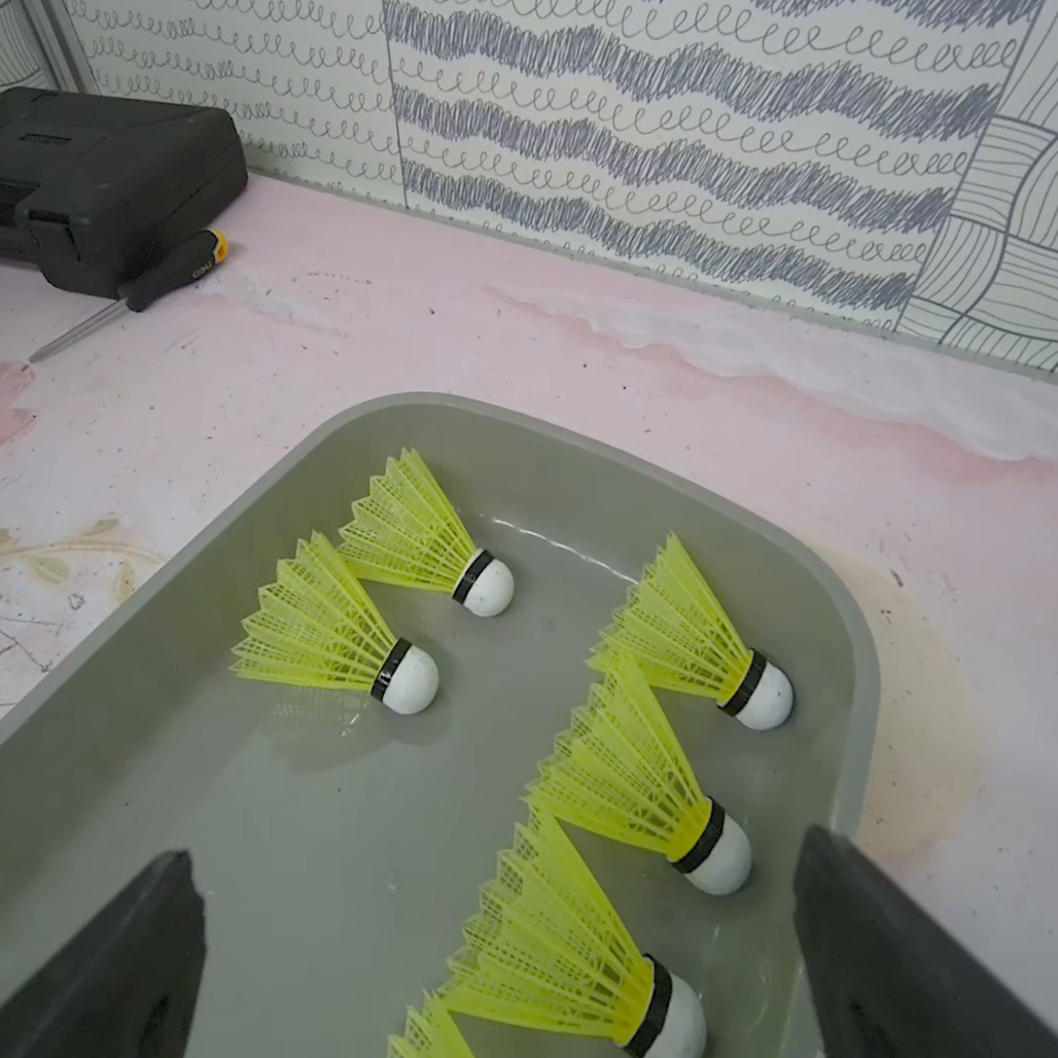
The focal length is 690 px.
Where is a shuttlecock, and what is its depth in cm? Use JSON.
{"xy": [671, 624], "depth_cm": 27.2}
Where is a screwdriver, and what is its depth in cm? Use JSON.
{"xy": [198, 255], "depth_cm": 51.7}
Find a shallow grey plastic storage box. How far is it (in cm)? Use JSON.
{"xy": [342, 813], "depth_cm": 27.4}
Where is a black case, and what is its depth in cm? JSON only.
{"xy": [67, 182], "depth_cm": 49.9}
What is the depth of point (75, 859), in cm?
26.2
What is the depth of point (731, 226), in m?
0.502
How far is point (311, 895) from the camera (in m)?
0.256
